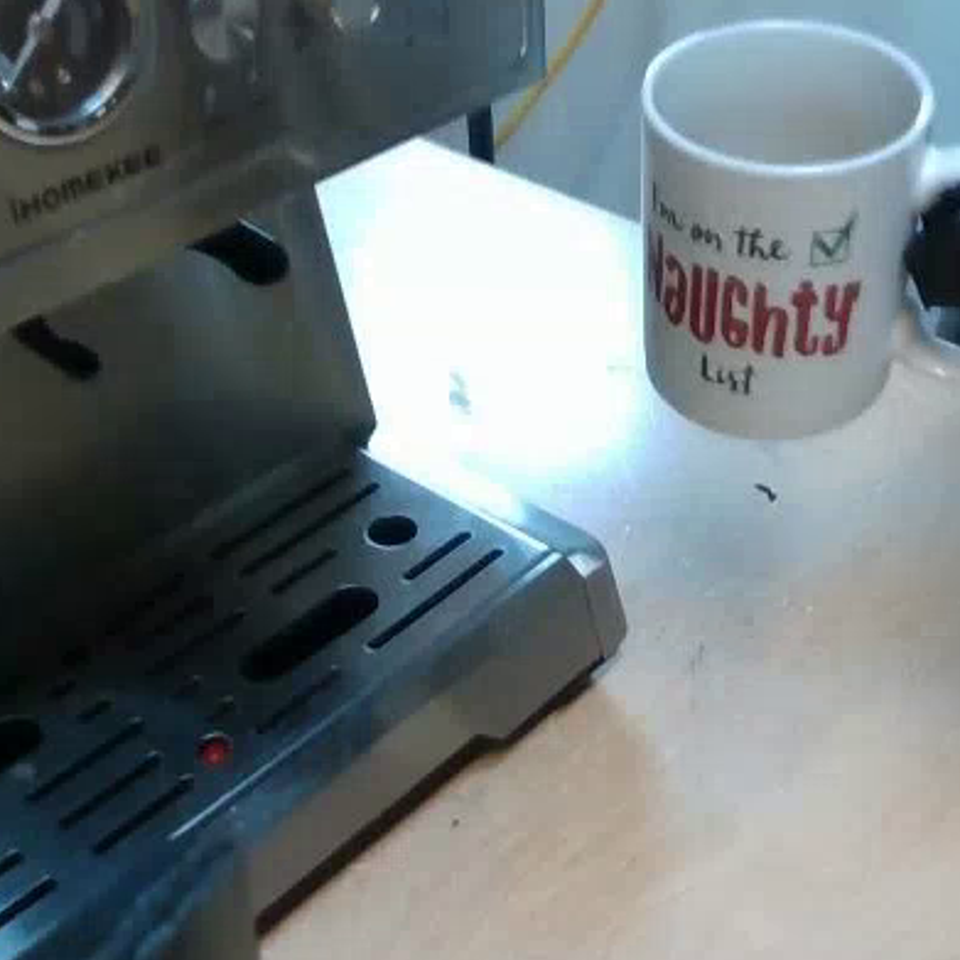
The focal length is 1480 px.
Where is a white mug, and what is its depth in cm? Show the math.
Pixel: (784, 227)
Opposite edges: (842, 27), (846, 420)
Size in the image = √((846 − 842)² + (420 − 27)²) = 393 px
Actual size ≈ 11.2 cm
Depth = focal length × actual size ÷ size in the image = 1480 × 11.2 ÷ 393 = 42.2 cm
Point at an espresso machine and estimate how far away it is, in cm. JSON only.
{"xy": [116, 411], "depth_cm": 48.3}
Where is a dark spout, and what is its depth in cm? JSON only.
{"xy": [239, 251], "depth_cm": 43.2}
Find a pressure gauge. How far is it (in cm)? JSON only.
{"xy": [47, 42], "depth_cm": 30.5}
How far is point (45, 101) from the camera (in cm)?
30.9
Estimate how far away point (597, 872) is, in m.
0.495
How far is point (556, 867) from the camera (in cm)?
49.6
